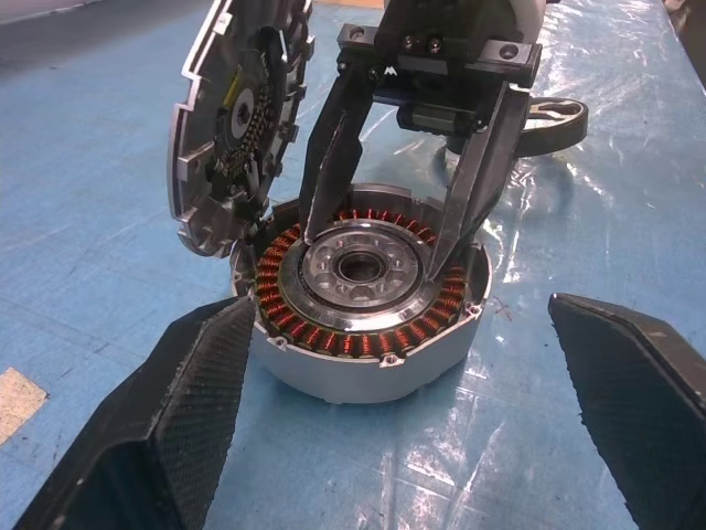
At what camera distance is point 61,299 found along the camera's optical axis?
0.184 m

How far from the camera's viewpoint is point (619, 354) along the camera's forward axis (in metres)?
0.074

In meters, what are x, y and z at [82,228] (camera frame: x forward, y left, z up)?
(0.220, 0.138, 0.020)

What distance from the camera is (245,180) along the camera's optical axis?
0.495ft

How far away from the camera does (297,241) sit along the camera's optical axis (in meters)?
0.170

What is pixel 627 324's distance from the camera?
0.243 ft

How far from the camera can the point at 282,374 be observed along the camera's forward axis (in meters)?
0.143

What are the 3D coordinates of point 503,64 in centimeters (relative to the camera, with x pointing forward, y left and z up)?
(14.6, -5.0, 6.8)

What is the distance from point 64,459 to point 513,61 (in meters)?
0.158

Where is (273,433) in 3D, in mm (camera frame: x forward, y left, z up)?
(143, 27, -55)

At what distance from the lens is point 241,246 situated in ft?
0.529

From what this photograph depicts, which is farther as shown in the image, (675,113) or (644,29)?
(644,29)

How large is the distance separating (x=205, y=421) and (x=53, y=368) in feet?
0.399

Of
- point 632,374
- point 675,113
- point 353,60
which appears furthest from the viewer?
point 675,113

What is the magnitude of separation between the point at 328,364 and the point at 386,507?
45 mm

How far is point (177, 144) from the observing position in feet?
0.346

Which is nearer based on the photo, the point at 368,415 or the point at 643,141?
the point at 368,415

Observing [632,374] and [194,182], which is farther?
[194,182]

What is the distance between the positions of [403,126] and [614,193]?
146mm

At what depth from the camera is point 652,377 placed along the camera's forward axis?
66mm

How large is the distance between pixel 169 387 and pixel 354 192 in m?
0.131

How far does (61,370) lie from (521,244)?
8.09 inches

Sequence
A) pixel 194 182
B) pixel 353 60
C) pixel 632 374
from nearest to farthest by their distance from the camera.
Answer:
pixel 632 374
pixel 194 182
pixel 353 60
